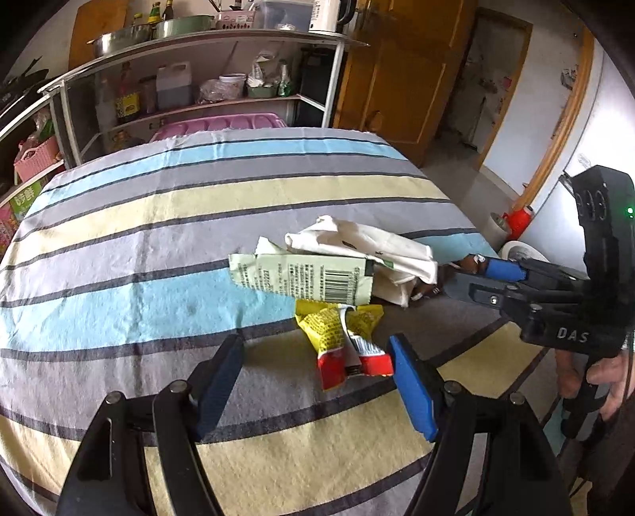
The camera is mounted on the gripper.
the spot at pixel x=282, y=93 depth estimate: 92.1 cm
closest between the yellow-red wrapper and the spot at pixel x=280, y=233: the yellow-red wrapper
